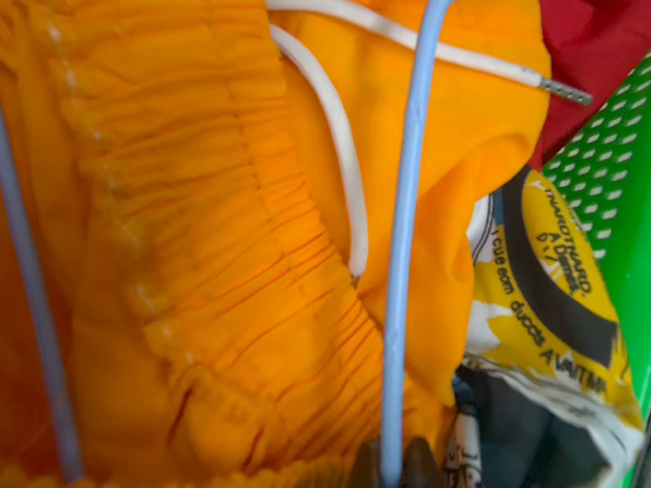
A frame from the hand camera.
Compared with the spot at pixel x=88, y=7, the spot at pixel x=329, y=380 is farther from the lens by 0.8 in.
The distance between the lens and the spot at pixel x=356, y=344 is 4.5 in.
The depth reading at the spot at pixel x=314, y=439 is 4.4 in.
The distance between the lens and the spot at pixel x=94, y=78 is 3.7 in.
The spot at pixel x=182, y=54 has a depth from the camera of 3.8 in.
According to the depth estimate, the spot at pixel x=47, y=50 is 3.7 in from the camera.
